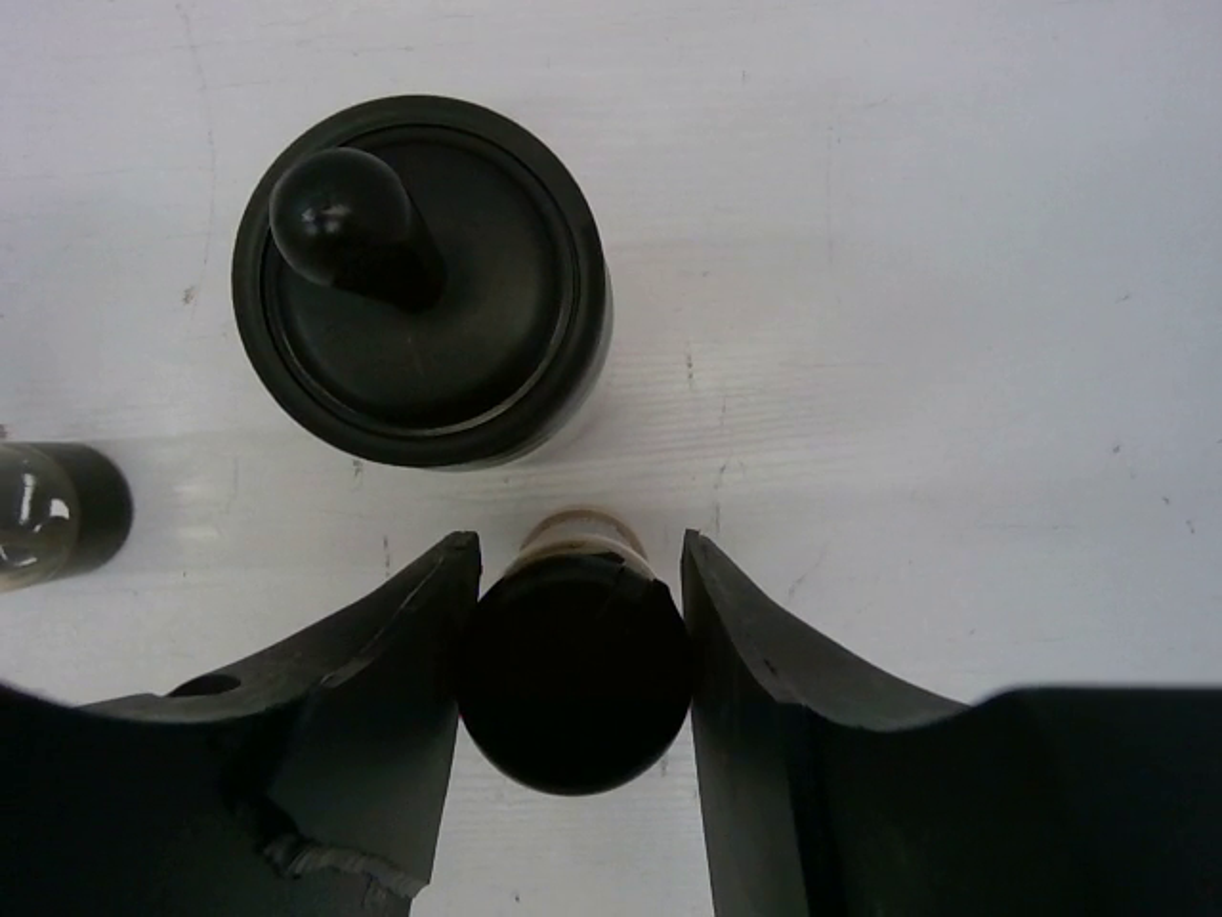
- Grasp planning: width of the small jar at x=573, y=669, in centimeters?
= 3.8
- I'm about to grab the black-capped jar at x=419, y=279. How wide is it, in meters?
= 0.061
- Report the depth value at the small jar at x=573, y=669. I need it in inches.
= 4.6
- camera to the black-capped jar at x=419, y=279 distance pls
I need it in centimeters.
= 10.4
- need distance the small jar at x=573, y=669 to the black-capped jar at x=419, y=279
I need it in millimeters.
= 63
